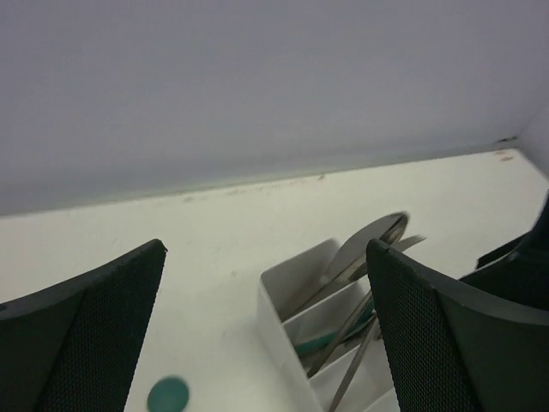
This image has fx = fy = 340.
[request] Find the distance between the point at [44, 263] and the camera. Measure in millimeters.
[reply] Roughly 448 mm
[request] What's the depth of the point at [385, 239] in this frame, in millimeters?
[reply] Roughly 309 mm
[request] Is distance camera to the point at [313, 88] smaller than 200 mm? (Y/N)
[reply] N
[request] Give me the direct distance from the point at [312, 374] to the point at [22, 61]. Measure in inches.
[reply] Roughly 18.1 in
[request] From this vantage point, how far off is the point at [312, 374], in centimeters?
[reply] Roughly 32.1 cm
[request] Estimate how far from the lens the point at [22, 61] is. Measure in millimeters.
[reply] Roughly 373 mm
